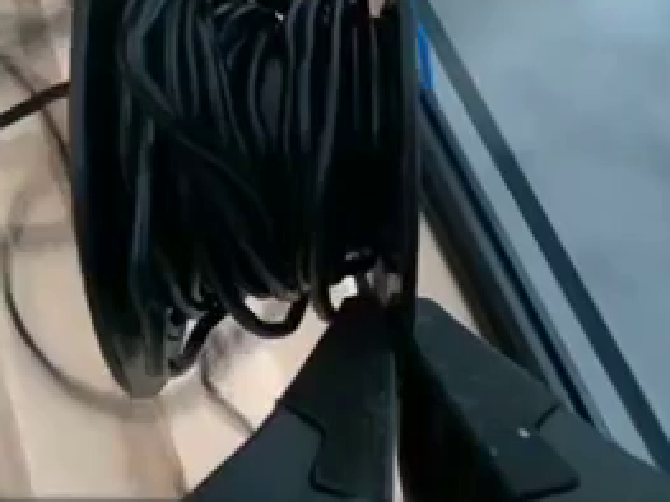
camera range to the black spool at (243, 154): 10.4cm
the spot at pixel (541, 98) ↔ the black spool at (243, 154) distance: 197.3cm
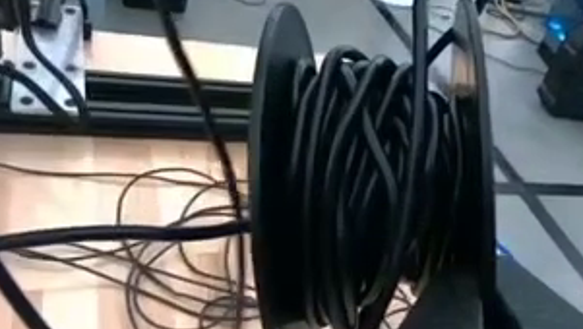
camera range to the spot at pixel (336, 227): 11.1cm
the spot at pixel (510, 326) ↔ the black reel at (365, 204) distance: 4.0cm
